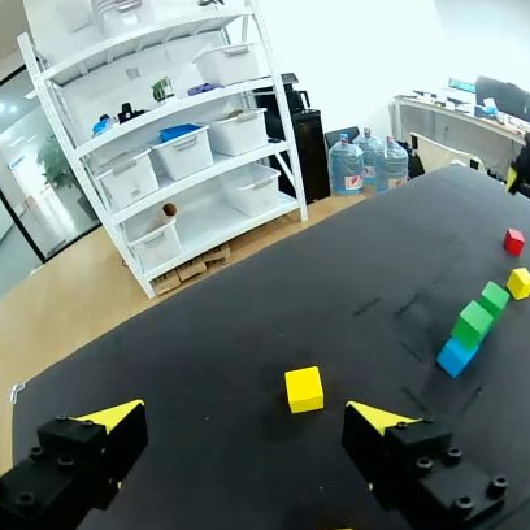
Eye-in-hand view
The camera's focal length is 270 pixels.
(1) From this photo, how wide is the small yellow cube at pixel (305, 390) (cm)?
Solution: 3.0 cm
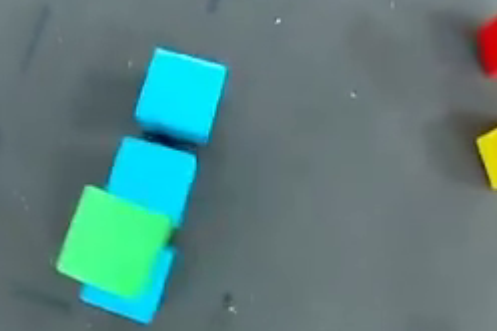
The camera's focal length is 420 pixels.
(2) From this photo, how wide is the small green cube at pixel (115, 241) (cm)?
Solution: 3.0 cm
